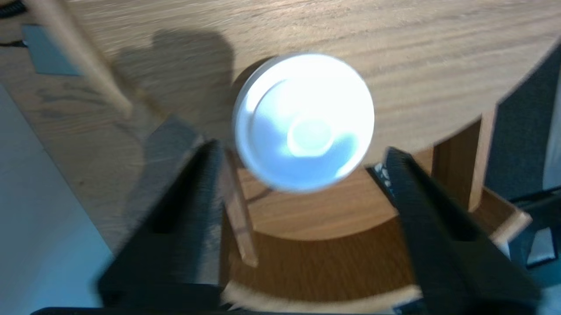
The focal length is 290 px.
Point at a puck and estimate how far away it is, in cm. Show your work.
Pixel: (303, 122)
Edge pixels: (234, 137), (373, 108)
Size in pixels = √((373 − 234)² + (137 − 108)²) = 142 px
Actual size ≈ 7.4 cm
Distance from the camera = focal length × actual size / size in pixels = 290 × 7.4 / 142 = 15.1 cm
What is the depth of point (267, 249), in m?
0.348
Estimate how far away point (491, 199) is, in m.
0.307
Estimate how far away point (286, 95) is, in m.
0.140
